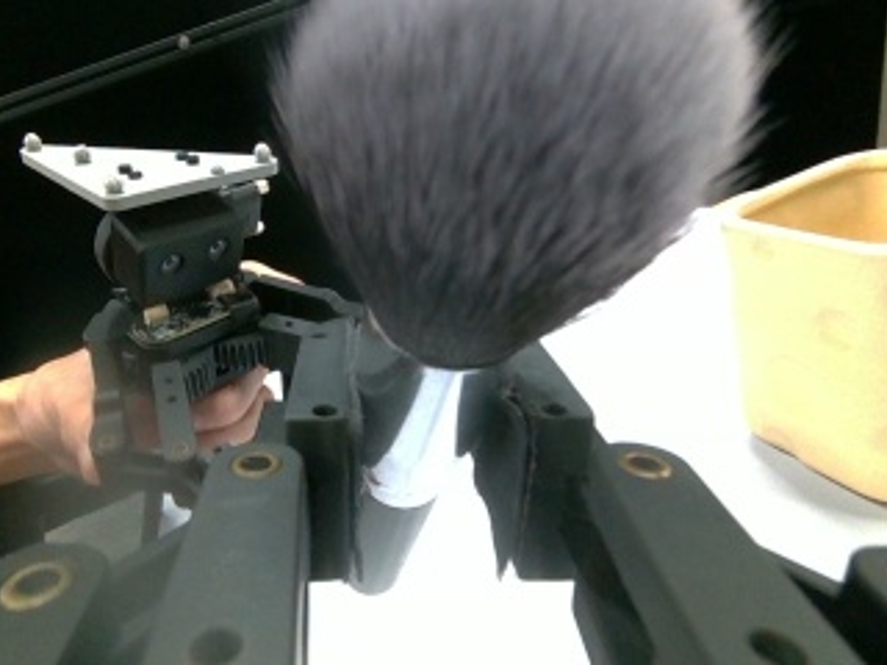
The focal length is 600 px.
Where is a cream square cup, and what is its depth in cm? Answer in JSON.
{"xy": [877, 344], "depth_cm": 19.4}
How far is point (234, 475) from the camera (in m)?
0.07
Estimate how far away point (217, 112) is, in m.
0.73
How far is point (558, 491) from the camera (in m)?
0.08
